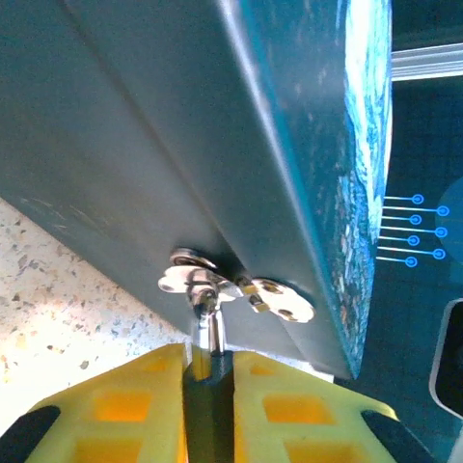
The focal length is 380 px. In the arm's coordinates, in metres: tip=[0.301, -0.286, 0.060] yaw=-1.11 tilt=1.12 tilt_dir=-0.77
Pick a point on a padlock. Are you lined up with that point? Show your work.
Padlock: at (209, 410)
Spot straight below the gripper: (67, 329)
Offset right in the picture ≈ -0.019 m (as if seen from straight overhead; perspective puts the point's pixel right of the landing spot)
Offset up in the picture ≈ 0.003 m
Picture right, in the arm's axes = (cos(yaw), sin(yaw)) = (cos(-1.11), sin(-1.11)) = (0.445, -0.896)
Picture up, in the arm's axes = (-sin(yaw), cos(yaw)) = (0.896, 0.445)
Move = offset right × picture right + offset up × picture up = -0.019 × (0.445, -0.896) + 0.003 × (0.896, 0.445) = (-0.006, 0.018) m
Goal = tip + move = (0.301, -0.286) + (-0.006, 0.018) = (0.295, -0.268) m
Distance to move = √((-0.006)² + 0.018²) = 0.019 m
Lined up (within 0.02 m)? 0.019 < 0.02, so yes
